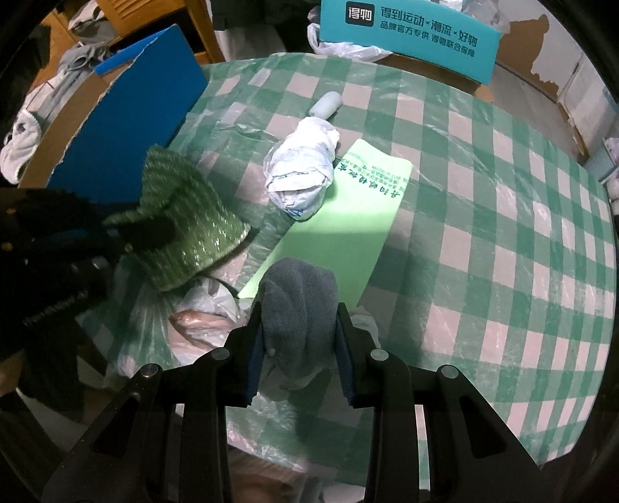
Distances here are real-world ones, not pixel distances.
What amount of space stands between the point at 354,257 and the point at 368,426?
5.00 inches

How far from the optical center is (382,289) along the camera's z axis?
0.170 metres

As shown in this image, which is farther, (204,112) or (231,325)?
(204,112)

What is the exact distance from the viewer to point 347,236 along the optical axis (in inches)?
7.07

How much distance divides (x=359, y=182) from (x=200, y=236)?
131 millimetres

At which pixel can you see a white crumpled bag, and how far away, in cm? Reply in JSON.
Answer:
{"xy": [302, 166], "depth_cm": 14.2}

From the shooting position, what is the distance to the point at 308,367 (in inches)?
4.07

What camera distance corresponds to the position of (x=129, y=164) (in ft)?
0.615

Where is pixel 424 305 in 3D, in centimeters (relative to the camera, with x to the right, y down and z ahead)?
(9.6, 4.3, 16.3)

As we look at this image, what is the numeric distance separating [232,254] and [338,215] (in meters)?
0.089

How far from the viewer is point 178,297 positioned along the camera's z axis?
0.170 metres

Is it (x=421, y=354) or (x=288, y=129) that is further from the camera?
(x=288, y=129)

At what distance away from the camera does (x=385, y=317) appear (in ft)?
0.538

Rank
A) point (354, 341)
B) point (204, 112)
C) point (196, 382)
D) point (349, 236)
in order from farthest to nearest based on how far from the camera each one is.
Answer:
point (204, 112), point (349, 236), point (354, 341), point (196, 382)

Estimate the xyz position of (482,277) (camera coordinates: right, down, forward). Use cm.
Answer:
(15.8, 2.4, 16.1)

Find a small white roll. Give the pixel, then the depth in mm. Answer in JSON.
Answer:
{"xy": [327, 104], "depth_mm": 197}

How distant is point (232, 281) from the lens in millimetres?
178

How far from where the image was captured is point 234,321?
0.476 feet

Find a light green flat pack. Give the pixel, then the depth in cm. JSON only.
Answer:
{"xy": [341, 228], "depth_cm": 18.2}

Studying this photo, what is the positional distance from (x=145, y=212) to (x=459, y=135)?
28.8 centimetres

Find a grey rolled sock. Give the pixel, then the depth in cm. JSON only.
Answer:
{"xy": [298, 302], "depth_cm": 10.1}
